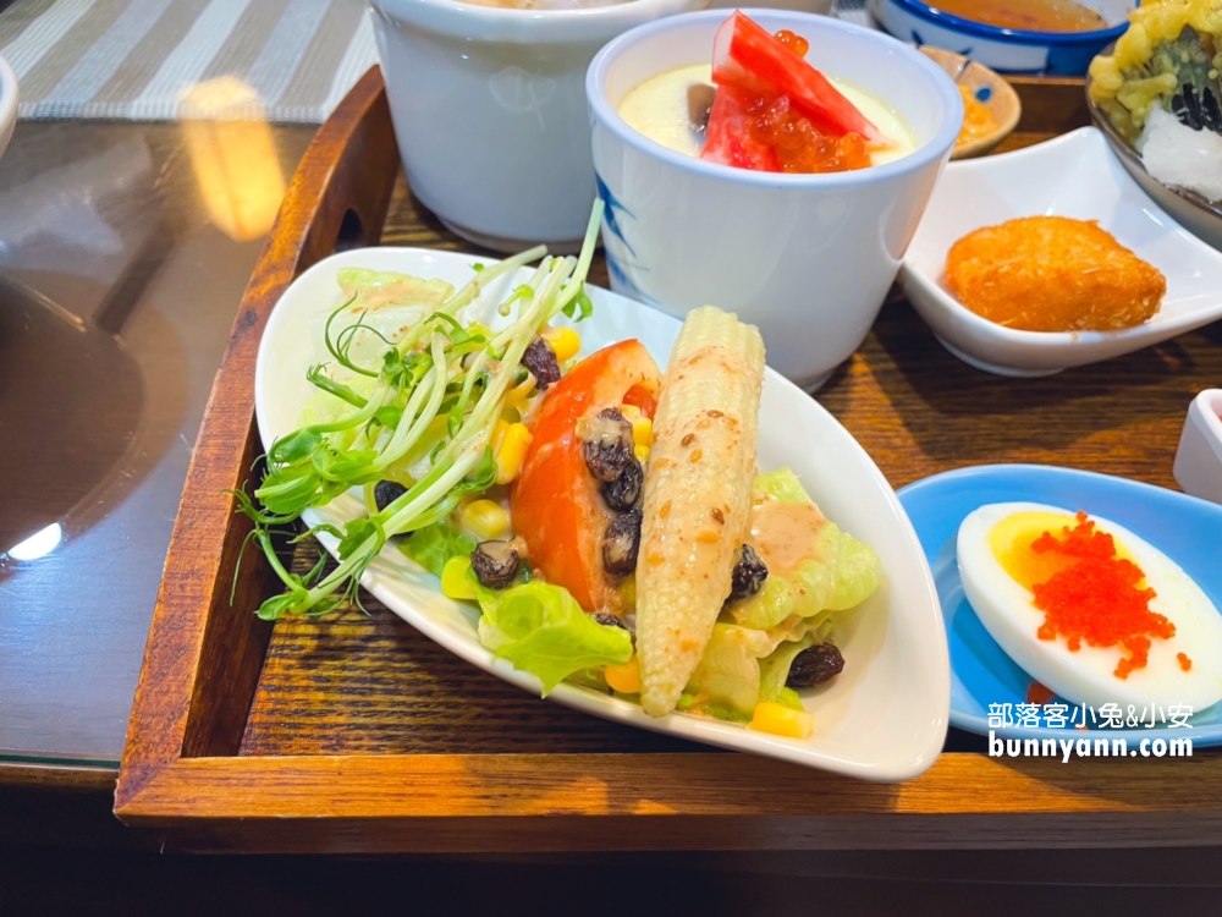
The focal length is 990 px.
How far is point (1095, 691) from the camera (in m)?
0.21
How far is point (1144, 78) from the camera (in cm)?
32.1
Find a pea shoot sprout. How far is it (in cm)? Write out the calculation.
Pixel: (407, 421)
Opposite edges: (260, 615), (601, 204)
Span in pixels = sqrt((601 - 260)^2 + (615 - 204)^2) = 534 px
True span ≈ 11.9 cm
Distance from the camera = focal length * true span / span in pixels = 990 * 11.9 / 534 = 22.1 cm
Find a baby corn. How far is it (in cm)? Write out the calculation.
Pixel: (695, 497)
Opposite edges: (659, 713), (725, 313)
Span in pixels = sqrt((725 - 659)^2 + (713 - 313)^2) = 405 px
True span ≈ 8.0 cm
Distance from the camera = focal length * true span / span in pixels = 990 * 8.0 / 405 = 19.6 cm
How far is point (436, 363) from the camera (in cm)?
22.4
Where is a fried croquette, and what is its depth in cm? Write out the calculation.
Pixel: (1053, 275)
Opposite edges: (946, 263), (1166, 290)
Span in pixels = sqrt((1166 - 946)^2 + (290 - 263)^2) = 222 px
True span ≈ 6.1 cm
Distance from the camera = focal length * true span / span in pixels = 990 * 6.1 / 222 = 27.2 cm
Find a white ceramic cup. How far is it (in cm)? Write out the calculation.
Pixel: (769, 215)
Opposite edges: (600, 179), (919, 212)
Span in pixels = sqrt((919 - 600)^2 + (212 - 179)^2) = 321 px
True span ≈ 8.0 cm
Distance from the camera = focal length * true span / span in pixels = 990 * 8.0 / 321 = 24.7 cm
